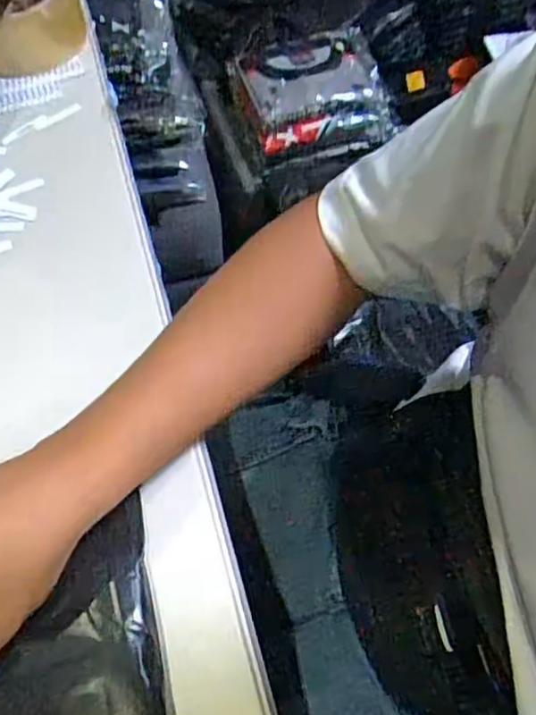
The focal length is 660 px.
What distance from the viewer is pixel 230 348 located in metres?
0.399

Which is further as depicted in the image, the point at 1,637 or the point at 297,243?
the point at 297,243

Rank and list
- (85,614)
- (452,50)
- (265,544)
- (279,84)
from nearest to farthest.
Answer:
(85,614), (265,544), (279,84), (452,50)

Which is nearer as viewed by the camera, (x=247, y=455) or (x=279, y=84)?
(x=247, y=455)

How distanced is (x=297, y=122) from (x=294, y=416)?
653 mm

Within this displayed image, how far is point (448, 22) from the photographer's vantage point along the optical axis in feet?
3.946

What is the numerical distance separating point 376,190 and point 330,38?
0.841 meters

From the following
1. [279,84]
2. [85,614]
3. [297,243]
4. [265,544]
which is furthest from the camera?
[279,84]

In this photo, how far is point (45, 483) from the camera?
1.105ft

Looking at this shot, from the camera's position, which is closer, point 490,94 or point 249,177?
point 490,94

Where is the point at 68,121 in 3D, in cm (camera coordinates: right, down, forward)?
(-17.1, -20.2, 56.6)

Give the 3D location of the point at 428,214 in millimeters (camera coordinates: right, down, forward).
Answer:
(94, -84, 387)

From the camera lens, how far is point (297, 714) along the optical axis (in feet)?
1.634

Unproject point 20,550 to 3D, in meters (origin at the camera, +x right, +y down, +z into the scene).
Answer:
(-0.121, 0.095, 0.323)

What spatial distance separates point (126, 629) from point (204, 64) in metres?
1.043

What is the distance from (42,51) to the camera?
58.8 cm

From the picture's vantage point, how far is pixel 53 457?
0.349 m

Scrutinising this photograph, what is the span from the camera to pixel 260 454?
0.582 m

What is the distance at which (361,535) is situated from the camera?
52.8cm

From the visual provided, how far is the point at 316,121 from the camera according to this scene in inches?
42.78

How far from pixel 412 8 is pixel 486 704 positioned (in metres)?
1.149

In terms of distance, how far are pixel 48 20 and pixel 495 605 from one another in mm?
601

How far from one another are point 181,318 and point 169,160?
54.9 cm
